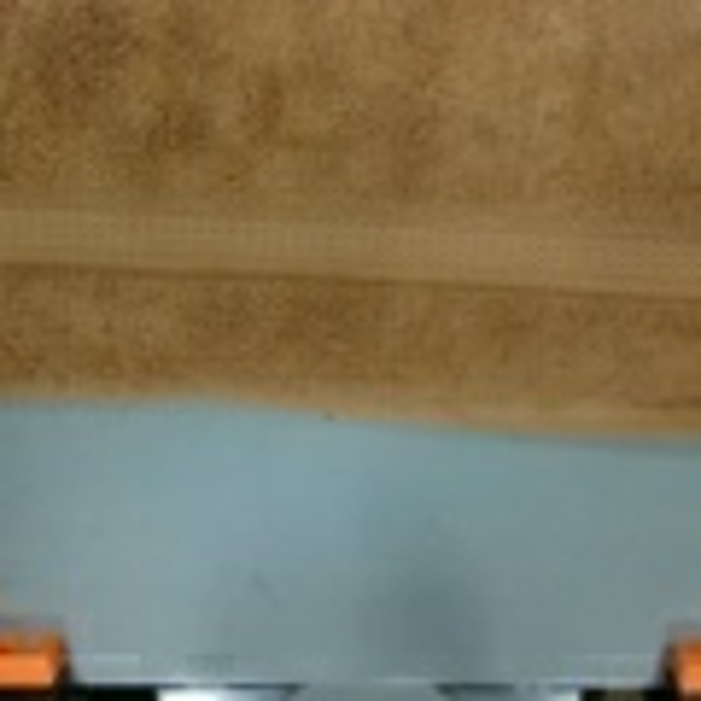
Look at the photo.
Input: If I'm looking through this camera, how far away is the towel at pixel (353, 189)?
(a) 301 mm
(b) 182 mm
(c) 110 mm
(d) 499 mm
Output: a
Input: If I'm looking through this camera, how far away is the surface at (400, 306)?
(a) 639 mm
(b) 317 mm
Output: b
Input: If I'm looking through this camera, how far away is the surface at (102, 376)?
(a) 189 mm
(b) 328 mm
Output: b
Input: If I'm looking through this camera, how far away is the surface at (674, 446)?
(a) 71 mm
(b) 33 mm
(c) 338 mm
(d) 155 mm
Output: c
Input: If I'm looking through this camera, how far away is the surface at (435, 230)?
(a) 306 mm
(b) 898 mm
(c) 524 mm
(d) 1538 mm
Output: a
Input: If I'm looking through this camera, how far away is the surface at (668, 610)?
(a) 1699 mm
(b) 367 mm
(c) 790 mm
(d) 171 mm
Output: b
